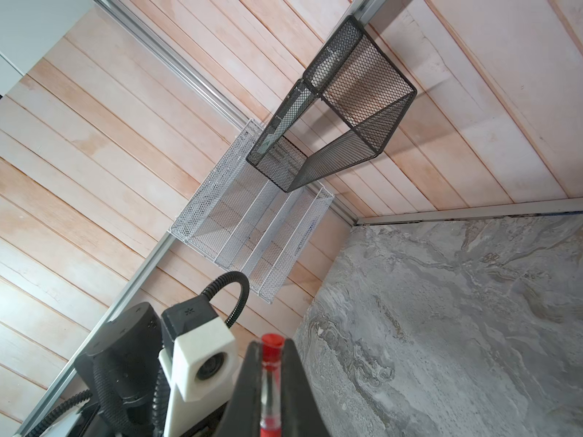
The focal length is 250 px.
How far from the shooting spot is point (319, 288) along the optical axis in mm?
789

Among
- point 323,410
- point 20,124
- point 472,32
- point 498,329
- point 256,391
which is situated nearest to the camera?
point 256,391

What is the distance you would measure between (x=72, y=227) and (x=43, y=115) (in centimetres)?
27.5

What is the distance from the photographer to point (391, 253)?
588mm

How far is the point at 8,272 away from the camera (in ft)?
1.705

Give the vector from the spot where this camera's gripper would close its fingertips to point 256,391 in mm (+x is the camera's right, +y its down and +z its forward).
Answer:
(-3, -4, -27)

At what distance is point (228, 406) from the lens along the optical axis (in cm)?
6.4

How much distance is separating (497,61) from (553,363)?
1.085ft

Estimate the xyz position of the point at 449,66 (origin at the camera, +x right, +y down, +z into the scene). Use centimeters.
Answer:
(21.9, -19.8, 35.6)

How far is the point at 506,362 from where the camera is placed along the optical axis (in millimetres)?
316

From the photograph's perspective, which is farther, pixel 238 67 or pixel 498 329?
pixel 238 67

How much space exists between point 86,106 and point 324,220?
0.733 meters

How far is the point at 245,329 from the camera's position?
2.309ft

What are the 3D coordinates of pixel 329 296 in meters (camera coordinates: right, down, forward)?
(0.100, 0.202, 0.686)

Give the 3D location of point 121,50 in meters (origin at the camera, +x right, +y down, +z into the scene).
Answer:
(-0.471, -0.434, 0.630)

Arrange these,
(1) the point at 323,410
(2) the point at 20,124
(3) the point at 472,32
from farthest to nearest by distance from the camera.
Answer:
(2) the point at 20,124
(1) the point at 323,410
(3) the point at 472,32

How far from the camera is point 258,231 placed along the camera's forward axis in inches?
27.20

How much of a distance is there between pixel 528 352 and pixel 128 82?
0.934 meters

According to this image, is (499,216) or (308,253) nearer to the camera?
(499,216)

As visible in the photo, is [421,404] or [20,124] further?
[20,124]

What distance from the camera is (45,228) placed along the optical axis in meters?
0.550

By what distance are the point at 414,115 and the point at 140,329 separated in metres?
0.494

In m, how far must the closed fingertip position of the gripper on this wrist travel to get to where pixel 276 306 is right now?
0.675

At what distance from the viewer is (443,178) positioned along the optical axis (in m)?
0.521

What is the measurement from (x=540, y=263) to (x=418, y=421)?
0.254m

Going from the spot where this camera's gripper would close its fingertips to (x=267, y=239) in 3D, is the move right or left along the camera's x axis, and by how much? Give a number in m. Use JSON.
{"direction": "left", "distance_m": 0.063}

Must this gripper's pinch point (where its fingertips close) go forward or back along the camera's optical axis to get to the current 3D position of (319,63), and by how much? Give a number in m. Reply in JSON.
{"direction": "forward", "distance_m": 0.210}
